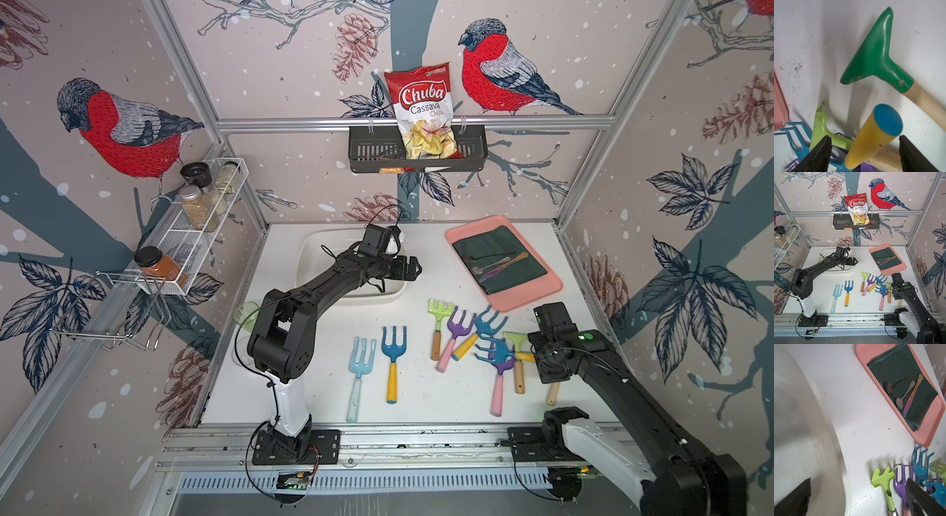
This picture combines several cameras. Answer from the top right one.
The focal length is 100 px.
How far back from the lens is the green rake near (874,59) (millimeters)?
I'd say 85 millimeters.
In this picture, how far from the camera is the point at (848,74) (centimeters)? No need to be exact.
Looks like 10 centimeters.
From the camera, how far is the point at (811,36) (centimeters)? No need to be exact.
It's about 14 centimeters away.
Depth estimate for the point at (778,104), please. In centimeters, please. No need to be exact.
Approximately 18 centimeters.
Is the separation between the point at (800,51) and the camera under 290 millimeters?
yep
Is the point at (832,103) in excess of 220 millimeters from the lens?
nope
